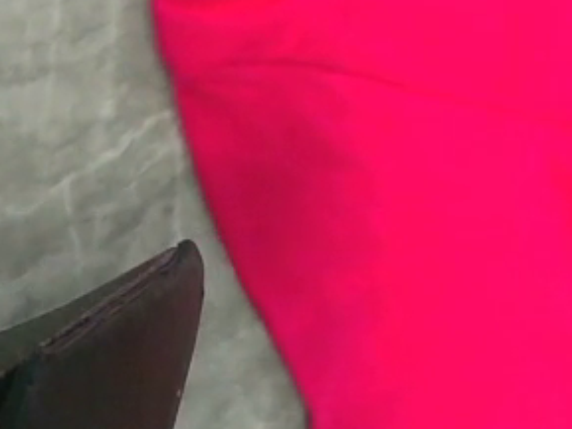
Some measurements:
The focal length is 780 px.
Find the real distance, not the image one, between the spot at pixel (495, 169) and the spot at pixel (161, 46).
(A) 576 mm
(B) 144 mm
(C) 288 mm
B
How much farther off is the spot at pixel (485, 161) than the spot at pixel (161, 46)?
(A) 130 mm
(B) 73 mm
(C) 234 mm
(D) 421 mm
B
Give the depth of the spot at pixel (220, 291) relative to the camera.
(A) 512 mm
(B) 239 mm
B
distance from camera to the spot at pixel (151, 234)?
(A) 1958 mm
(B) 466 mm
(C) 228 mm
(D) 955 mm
C
